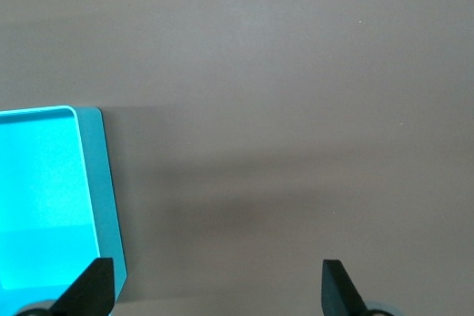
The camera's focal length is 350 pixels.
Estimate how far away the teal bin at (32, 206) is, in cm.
59.2
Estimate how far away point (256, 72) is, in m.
0.553
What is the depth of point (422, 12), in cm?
53.5
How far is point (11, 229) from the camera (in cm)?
60.2
